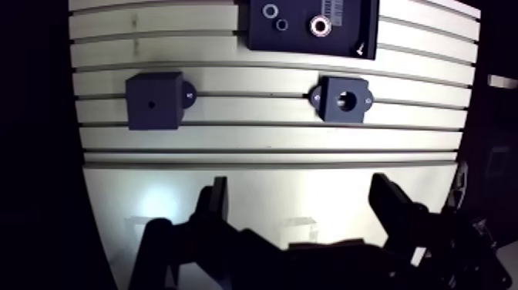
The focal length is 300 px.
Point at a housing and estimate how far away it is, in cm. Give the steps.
Location: (341, 114)
Endpoints: (337, 122), (340, 76)
Size in the image = √((340 − 337)² + (122 − 76)²) = 46 px
Real size ≈ 7.7 cm
Distance = focal length × real size ÷ size in the image = 300 × 7.7 ÷ 46 = 50.2 cm
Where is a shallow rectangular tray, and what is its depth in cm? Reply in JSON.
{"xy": [351, 39], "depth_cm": 44.7}
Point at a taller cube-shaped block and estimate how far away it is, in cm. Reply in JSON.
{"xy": [154, 100], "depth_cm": 39.9}
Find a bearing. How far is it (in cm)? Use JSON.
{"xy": [321, 25], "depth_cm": 43.1}
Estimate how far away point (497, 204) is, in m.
1.954
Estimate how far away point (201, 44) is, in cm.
44.1
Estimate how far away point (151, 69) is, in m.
0.449
